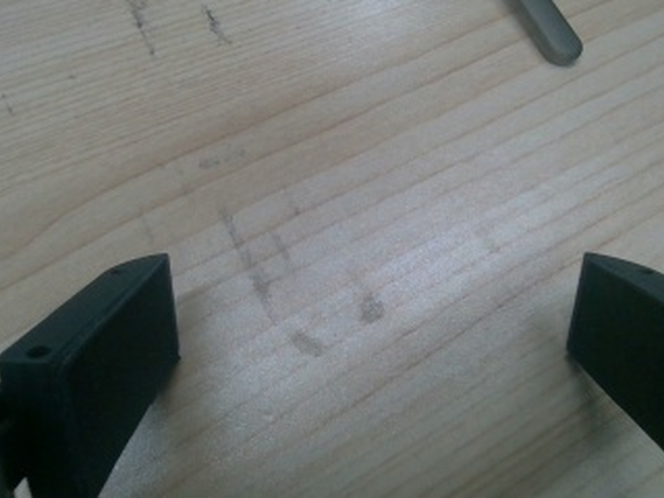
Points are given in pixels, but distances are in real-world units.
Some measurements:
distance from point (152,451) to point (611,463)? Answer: 96 mm
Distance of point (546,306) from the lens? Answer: 107 mm
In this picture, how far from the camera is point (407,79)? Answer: 132 mm
